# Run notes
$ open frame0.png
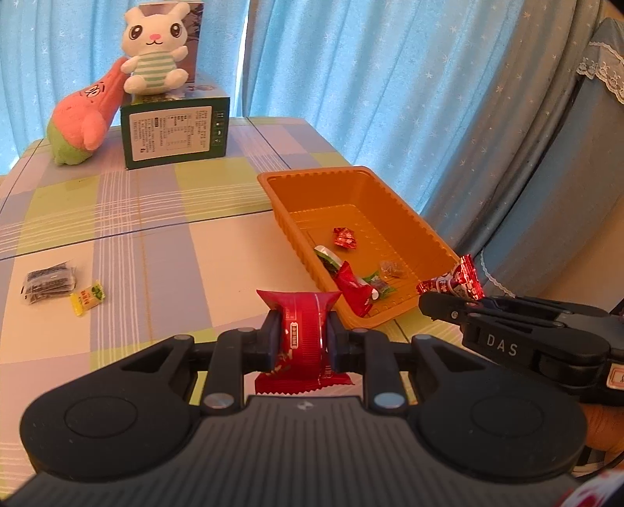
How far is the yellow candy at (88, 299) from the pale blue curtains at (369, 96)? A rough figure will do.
~87 centimeters
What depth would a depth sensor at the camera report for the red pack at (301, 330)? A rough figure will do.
~13 centimeters
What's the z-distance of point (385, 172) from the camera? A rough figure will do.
~103 centimeters
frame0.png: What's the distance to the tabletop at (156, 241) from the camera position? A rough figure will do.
~36 centimeters
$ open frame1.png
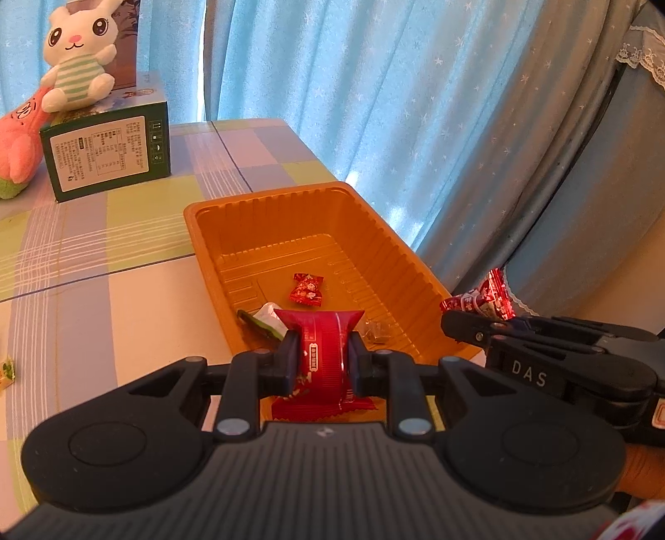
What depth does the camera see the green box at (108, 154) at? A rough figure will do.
~35 centimeters
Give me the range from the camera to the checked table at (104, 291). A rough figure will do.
~28 centimeters
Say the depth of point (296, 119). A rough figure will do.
~74 centimeters
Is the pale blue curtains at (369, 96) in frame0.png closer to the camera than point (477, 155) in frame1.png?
Yes
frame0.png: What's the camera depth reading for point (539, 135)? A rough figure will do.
~84 centimeters
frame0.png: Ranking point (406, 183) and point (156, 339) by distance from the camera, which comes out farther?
Point (406, 183)
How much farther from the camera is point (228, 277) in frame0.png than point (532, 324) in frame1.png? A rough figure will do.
19 centimeters
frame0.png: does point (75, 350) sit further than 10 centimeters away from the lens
Yes
